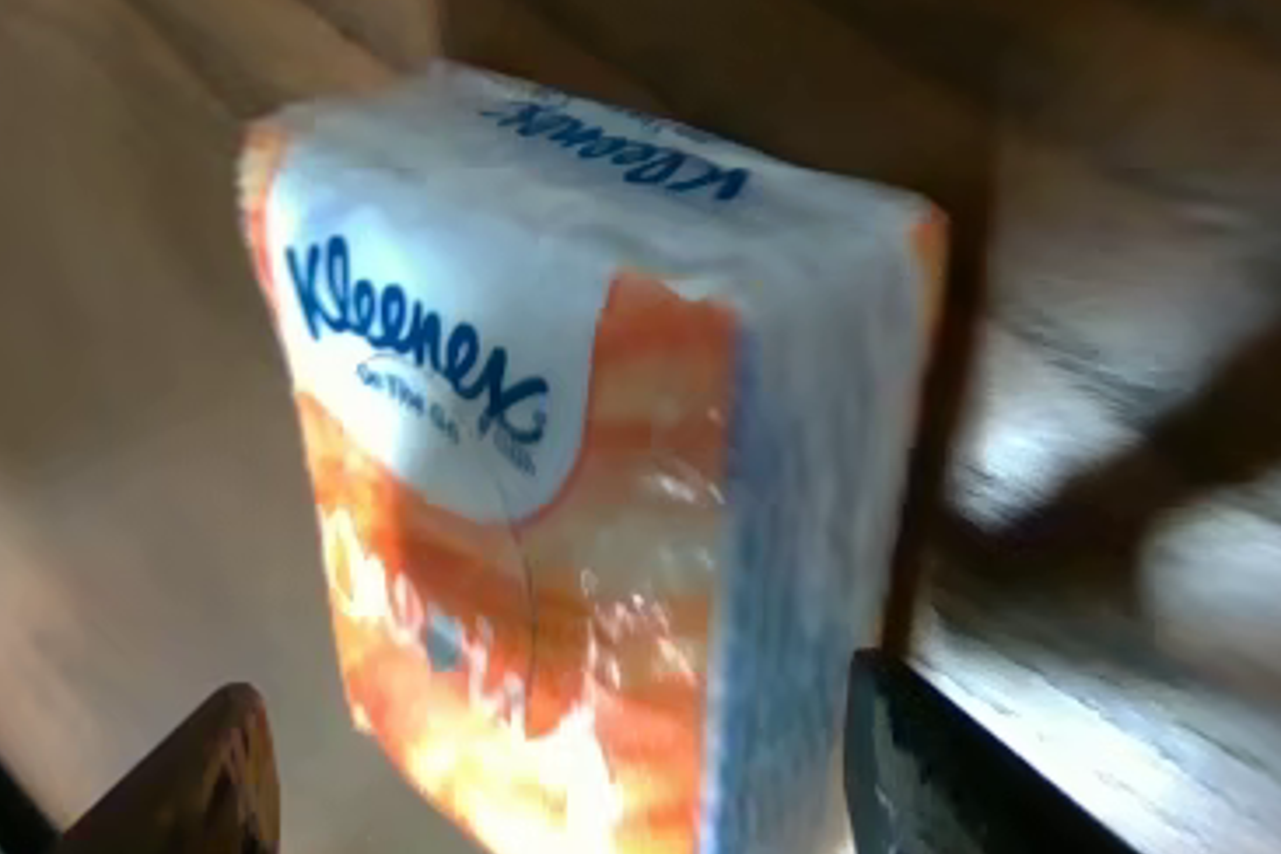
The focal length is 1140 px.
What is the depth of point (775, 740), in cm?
8.5
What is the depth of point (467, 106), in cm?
9.9
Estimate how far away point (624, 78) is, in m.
0.098
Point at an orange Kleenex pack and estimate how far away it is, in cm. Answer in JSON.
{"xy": [603, 313], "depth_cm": 7.1}
